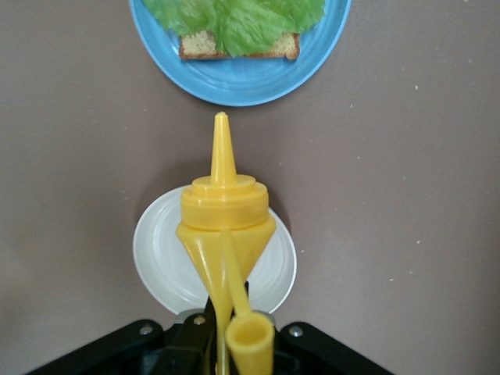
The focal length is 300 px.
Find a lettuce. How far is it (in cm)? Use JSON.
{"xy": [245, 26], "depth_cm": 25.6}
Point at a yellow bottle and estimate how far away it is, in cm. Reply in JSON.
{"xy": [224, 205], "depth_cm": 13.1}
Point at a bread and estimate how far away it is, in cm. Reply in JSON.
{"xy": [198, 46], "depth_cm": 28.9}
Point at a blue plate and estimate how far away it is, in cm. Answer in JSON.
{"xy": [235, 82], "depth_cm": 30.7}
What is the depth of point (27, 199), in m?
0.393
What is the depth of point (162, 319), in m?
0.438
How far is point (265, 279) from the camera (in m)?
0.385
